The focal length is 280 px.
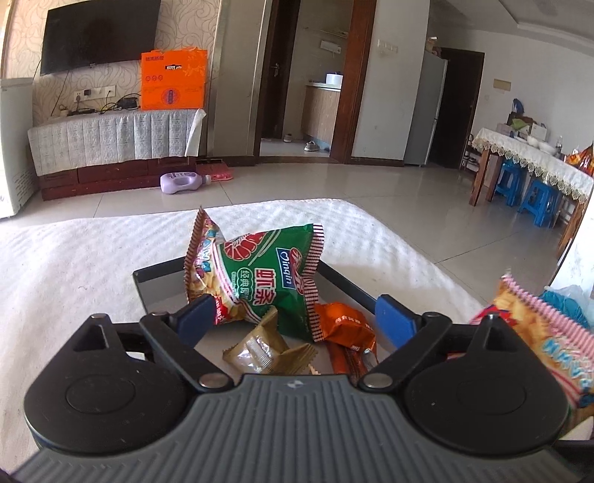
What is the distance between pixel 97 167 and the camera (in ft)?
4.571

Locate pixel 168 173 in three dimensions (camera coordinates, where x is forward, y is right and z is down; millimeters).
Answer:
(1619, -827, -386)

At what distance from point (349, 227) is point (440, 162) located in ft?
14.356

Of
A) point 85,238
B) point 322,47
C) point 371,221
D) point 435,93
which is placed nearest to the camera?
point 85,238

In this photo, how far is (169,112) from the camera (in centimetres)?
143.4

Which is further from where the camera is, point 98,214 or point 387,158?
point 387,158

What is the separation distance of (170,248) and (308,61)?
12.182 feet

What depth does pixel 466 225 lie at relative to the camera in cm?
184.2

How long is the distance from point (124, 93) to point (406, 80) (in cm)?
276.6

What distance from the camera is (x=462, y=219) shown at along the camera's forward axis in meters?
1.941

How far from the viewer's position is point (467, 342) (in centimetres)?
7.7

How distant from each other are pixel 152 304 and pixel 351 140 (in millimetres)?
2731

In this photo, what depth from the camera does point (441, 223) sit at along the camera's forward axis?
1.801m

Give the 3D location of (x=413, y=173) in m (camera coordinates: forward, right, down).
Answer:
(2.988, 1.364, -0.701)

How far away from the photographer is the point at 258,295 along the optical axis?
0.672ft

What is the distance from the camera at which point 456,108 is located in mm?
3596

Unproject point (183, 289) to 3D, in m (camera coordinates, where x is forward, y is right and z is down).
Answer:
(0.261, -0.115, 0.057)

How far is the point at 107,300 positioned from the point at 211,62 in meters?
2.057

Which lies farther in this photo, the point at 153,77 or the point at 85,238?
the point at 153,77

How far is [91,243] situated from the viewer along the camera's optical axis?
30.7cm

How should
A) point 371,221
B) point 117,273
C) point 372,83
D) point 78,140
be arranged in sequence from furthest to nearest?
point 372,83 > point 78,140 > point 371,221 > point 117,273

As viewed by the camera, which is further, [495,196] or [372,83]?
[495,196]

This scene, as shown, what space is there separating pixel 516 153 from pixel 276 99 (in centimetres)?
288.4
